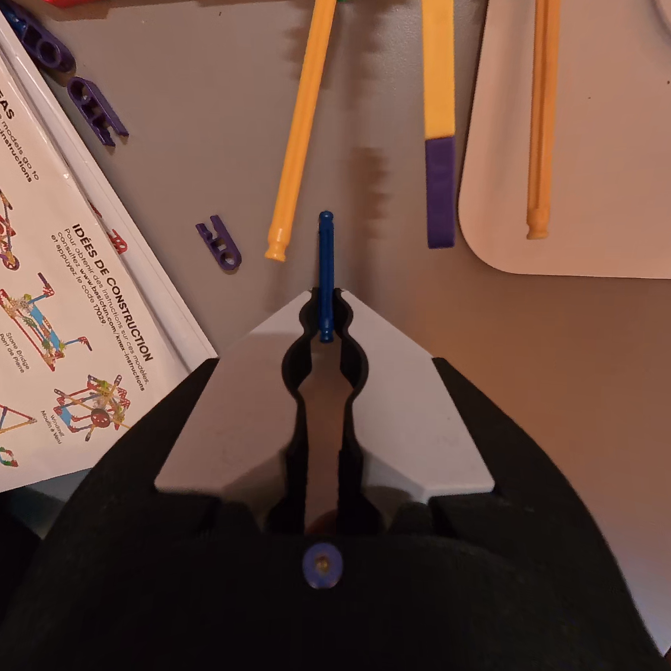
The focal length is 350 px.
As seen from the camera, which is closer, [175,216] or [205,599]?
[205,599]

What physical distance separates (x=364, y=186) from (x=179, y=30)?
8.8 centimetres

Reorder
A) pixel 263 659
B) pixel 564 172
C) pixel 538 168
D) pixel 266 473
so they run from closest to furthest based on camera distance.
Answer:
1. pixel 263 659
2. pixel 266 473
3. pixel 538 168
4. pixel 564 172

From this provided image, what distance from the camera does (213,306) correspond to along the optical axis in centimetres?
16.8

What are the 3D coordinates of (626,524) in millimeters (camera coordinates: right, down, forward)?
(165, 107, 206)

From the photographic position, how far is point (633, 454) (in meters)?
0.187

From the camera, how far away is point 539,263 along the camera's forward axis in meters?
0.148

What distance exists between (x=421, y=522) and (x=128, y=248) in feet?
0.509

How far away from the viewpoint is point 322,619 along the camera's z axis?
0.045 meters

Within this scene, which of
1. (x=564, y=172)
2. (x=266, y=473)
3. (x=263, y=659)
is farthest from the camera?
(x=564, y=172)

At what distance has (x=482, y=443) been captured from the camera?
2.89 inches

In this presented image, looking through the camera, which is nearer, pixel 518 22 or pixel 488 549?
pixel 488 549

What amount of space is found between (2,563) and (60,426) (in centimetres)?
12.9

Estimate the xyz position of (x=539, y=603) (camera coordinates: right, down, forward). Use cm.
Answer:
(2.7, 3.5, 4.8)

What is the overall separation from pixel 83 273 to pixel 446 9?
155 mm

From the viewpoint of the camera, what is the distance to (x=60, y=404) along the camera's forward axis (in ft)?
0.542

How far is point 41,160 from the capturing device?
126mm

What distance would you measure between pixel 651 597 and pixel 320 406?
244 mm

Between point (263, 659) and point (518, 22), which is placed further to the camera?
point (518, 22)

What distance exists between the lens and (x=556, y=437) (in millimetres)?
185

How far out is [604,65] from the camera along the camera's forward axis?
11.9 centimetres

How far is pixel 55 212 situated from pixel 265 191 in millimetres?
83

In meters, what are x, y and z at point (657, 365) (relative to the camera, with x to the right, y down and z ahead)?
(0.149, 0.014, 0.166)
